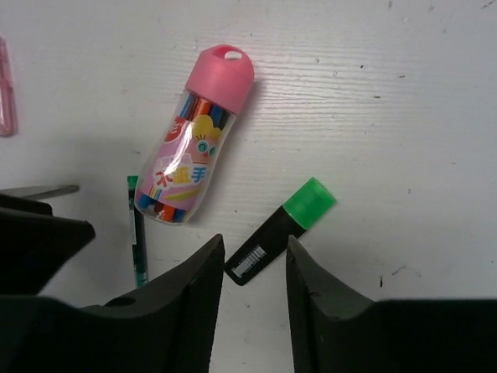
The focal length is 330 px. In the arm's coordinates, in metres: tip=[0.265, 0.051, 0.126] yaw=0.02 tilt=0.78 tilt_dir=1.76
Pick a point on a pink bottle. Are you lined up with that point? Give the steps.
Pink bottle: at (176, 175)
Spot straight below the gripper: (283, 212)
Error right in the picture ~ -0.071 m
Error up in the picture ~ 0.028 m
Picture right, in the arm's axes = (cos(yaw), sin(yaw)) = (cos(0.02), sin(0.02)) = (1.000, 0.020)
Picture up, in the arm's axes = (-sin(yaw), cos(yaw)) = (-0.020, 1.000)
Move = error right * picture right + error up * picture up = -0.071 * (1.000, 0.020) + 0.028 * (-0.020, 1.000) = (-0.072, 0.027) m
Target = tip + move = (0.265, 0.051) + (-0.072, 0.027) = (0.193, 0.078) m
Distance to move = sqrt((-0.072)**2 + 0.027**2) = 0.077 m
Lined up (within 0.02 m)? 0.077 >= 0.02, so no
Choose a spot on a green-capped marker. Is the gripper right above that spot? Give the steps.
Green-capped marker: at (312, 201)
Spot straight below the gripper: (283, 212)
Error right in the picture ~ 0.022 m
Error up in the picture ~ 0.009 m
Picture right, in the arm's axes = (cos(yaw), sin(yaw)) = (cos(0.02), sin(0.02)) = (1.000, 0.020)
Picture up, in the arm's axes = (-sin(yaw), cos(yaw)) = (-0.020, 1.000)
Move = error right * picture right + error up * picture up = 0.022 * (1.000, 0.020) + 0.009 * (-0.020, 1.000) = (0.022, 0.009) m
Target = tip + move = (0.265, 0.051) + (0.022, 0.009) = (0.287, 0.060) m
Distance to move = sqrt(0.022**2 + 0.009**2) = 0.024 m
Lined up (within 0.02 m)? 0.024 >= 0.02, so no
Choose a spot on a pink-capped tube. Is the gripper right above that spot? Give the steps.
Pink-capped tube: at (4, 111)
Spot straight below the gripper: (283, 212)
Error right in the picture ~ -0.247 m
Error up in the picture ~ 0.083 m
Picture right, in the arm's axes = (cos(yaw), sin(yaw)) = (cos(0.02), sin(0.02)) = (1.000, 0.020)
Picture up, in the arm's axes = (-sin(yaw), cos(yaw)) = (-0.020, 1.000)
Move = error right * picture right + error up * picture up = -0.247 * (1.000, 0.020) + 0.083 * (-0.020, 1.000) = (-0.249, 0.078) m
Target = tip + move = (0.265, 0.051) + (-0.249, 0.078) = (0.016, 0.129) m
Distance to move = sqrt((-0.249)**2 + 0.078**2) = 0.261 m
Lined up (within 0.02 m)? 0.261 >= 0.02, so no
